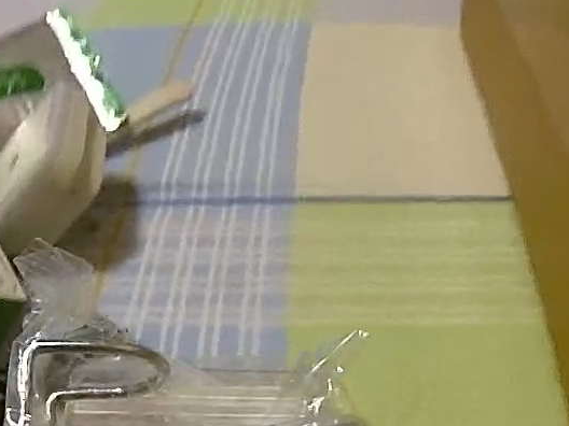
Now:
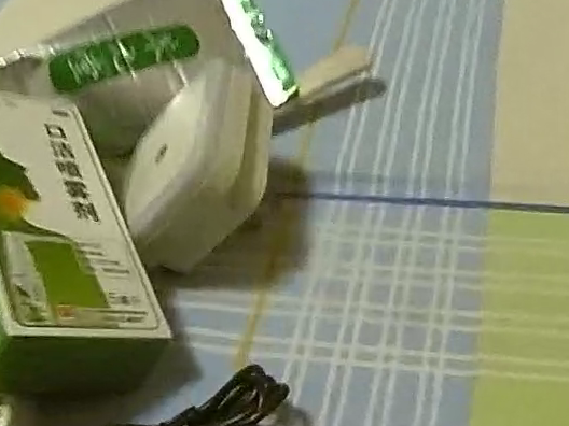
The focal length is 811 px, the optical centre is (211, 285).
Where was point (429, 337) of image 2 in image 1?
[246, 299]
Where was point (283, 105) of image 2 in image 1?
[116, 131]
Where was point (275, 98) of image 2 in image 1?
[108, 124]
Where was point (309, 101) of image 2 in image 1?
[138, 129]
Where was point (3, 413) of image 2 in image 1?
out of view
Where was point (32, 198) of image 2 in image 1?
out of view
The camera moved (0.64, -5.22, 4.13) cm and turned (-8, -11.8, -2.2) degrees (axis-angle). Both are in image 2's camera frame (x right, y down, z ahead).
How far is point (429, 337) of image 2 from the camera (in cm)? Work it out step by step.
Same point in image 1: (246, 299)
Lens distortion: too large to triangulate
Depth by eye ≈ 25.4 cm
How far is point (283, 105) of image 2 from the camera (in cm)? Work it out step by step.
Same point in image 1: (116, 131)
Lens distortion: small
Without the rotation = (116, 131) rotated by (8, 11.8, 2.2) degrees = (292, 9)
Shift in y = 9 - 105 = -96 px
Pixels from centre = 9 - 285 = -276 px
Depth = (focal length * move down - pixels from centre * move ahead) / shift = (811 * (-5.22) - (-276) * 4.13) / (-96) = (-4233.42 - (-1139.88)) / (-96) = -3093.54 / (-96) = 32.2 cm
